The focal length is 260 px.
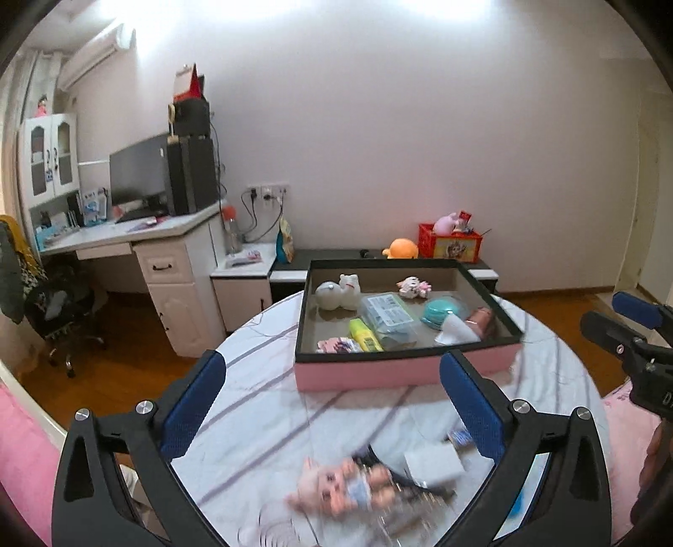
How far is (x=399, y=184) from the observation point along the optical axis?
52.53 inches

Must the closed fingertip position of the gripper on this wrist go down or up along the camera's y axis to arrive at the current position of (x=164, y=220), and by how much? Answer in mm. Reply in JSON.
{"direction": "up", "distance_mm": 304}

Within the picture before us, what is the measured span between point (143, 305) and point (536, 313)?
3.038 metres

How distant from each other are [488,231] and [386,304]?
146.8cm

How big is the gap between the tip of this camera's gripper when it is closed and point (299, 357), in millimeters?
134

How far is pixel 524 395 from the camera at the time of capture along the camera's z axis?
22.5 centimetres

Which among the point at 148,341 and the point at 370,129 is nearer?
the point at 370,129

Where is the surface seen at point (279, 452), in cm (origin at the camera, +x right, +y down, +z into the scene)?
(-4.7, 16.4, 19.8)

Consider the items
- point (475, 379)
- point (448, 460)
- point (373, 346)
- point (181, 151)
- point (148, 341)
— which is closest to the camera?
point (475, 379)

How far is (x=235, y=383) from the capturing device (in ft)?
0.903

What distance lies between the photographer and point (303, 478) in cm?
15.6

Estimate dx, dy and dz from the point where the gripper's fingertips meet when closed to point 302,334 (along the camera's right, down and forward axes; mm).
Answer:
(-30, 31, 157)

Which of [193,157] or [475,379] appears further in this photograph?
[193,157]

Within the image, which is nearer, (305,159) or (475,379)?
(475,379)

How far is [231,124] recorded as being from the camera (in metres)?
1.183

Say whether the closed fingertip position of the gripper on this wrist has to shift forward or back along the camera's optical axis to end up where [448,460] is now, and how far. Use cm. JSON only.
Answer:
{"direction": "forward", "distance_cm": 3.5}

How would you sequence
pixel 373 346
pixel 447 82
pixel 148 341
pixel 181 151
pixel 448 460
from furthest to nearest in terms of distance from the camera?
pixel 148 341 → pixel 447 82 → pixel 181 151 → pixel 373 346 → pixel 448 460

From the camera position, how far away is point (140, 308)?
1645 millimetres

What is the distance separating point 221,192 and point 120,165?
0.744 meters

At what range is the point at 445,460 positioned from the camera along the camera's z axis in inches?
6.52

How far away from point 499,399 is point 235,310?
130.9cm

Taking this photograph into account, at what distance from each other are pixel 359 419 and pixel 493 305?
0.818ft

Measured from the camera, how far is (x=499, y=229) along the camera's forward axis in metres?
1.427

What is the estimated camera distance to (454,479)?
15.6 cm

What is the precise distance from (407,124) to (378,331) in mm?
1290

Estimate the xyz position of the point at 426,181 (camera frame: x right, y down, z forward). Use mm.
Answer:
(543, -535, 1320)

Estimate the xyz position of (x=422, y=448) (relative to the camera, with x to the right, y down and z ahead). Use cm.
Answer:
(8.2, 15.2, 18.2)
